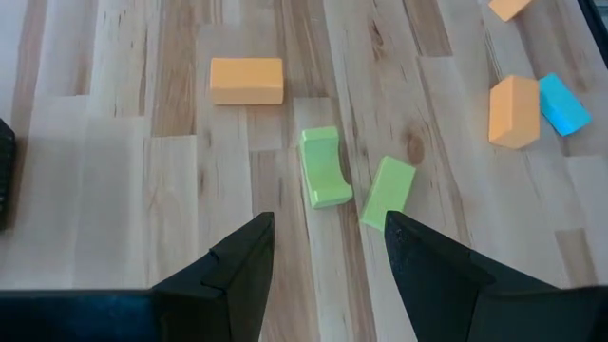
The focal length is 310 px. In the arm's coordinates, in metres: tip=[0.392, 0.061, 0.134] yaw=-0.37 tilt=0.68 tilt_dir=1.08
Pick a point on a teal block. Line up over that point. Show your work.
Teal block: pixel (564, 112)
Going straight down, the gripper lands at: (302, 255)
Gap right in the image ≈ 0.261 m
Gap up in the image ≈ 0.135 m
Image right, in the arm's axes = (cos(yaw), sin(yaw)) = (cos(-0.37), sin(-0.37)) = (0.932, -0.362)
Image up, in the arm's axes = (-sin(yaw), cos(yaw)) = (0.362, 0.932)
Move = gap right × image right + gap up × image up = 0.261 × (0.932, -0.362) + 0.135 × (0.362, 0.932) = (0.292, 0.031) m
New position = tip + move = (0.392, 0.061) + (0.292, 0.031) = (0.684, 0.092) m
Distance to move = √(0.292² + 0.031²) = 0.294 m
Lined up before moving (within 0.02 m)? 0.294 ≥ 0.02, so no
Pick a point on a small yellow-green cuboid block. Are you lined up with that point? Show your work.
Small yellow-green cuboid block: pixel (330, 191)
Going straight down, the gripper lands at: (302, 255)
Gap right in the image ≈ 0.019 m
Gap up in the image ≈ 0.046 m
Image right, in the arm's axes = (cos(yaw), sin(yaw)) = (cos(-0.37), sin(-0.37)) = (0.932, -0.362)
Image up, in the arm's axes = (-sin(yaw), cos(yaw)) = (0.362, 0.932)
Move = gap right × image right + gap up × image up = 0.019 × (0.932, -0.362) + 0.046 × (0.362, 0.932) = (0.034, 0.036) m
New position = tip + move = (0.392, 0.061) + (0.034, 0.036) = (0.426, 0.097) m
Distance to move = √(0.034² + 0.036²) = 0.050 m
Lined up (within 0.02 m)? 0.050 ≥ 0.02, so no
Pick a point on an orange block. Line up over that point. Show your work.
Orange block: pixel (245, 82)
Going straight down, the gripper lands at: (302, 255)
Gap right in the image ≈ -0.050 m
Gap up in the image ≈ 0.138 m
Image right, in the arm's axes = (cos(yaw), sin(yaw)) = (cos(-0.37), sin(-0.37)) = (0.932, -0.362)
Image up, in the arm's axes = (-sin(yaw), cos(yaw)) = (0.362, 0.932)
Move = gap right × image right + gap up × image up = -0.050 × (0.932, -0.362) + 0.138 × (0.362, 0.932) = (0.003, 0.147) m
New position = tip + move = (0.392, 0.061) + (0.003, 0.147) = (0.395, 0.208) m
Distance to move = √(0.003² + 0.147²) = 0.147 m
Lined up before moving (within 0.02 m)? 0.147 ≥ 0.02, so no
